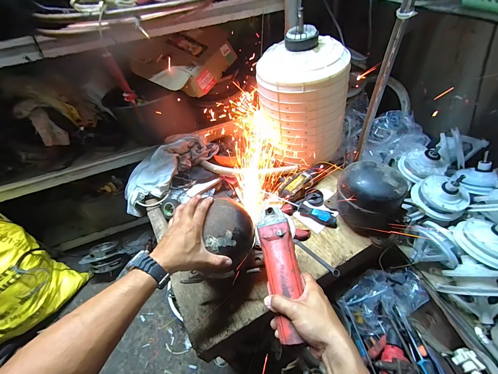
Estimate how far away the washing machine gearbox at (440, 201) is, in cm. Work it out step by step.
Opposite edges: (410, 198), (470, 198)
Real size ≈ 18.1 cm
Apparent size = 470 - 410 = 60 px
Focal length ≈ 240 px
Distance from the camera = focal length * real size / apparent size = 240 * 18.1 / 60 = 72.4 cm
